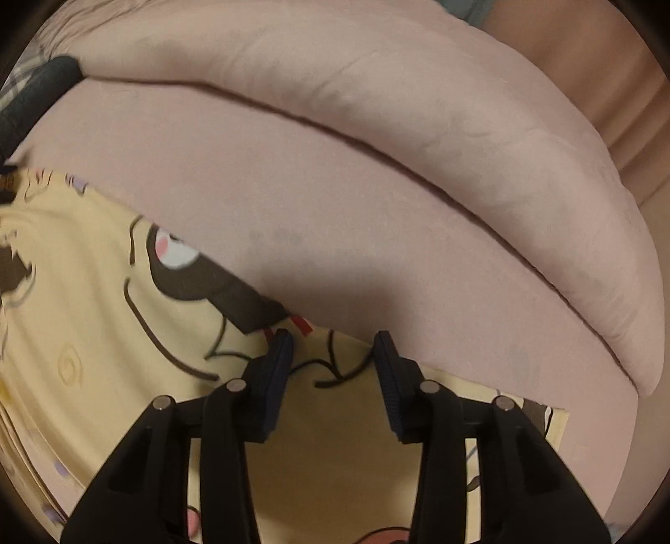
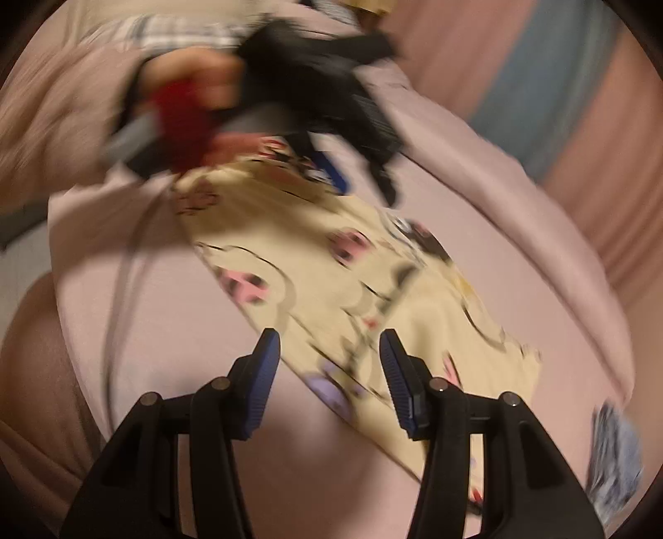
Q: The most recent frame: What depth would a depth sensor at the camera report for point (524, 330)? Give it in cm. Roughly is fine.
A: 26 cm.
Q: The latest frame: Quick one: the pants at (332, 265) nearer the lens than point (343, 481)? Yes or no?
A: No.
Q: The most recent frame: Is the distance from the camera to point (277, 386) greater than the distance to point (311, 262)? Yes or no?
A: No.
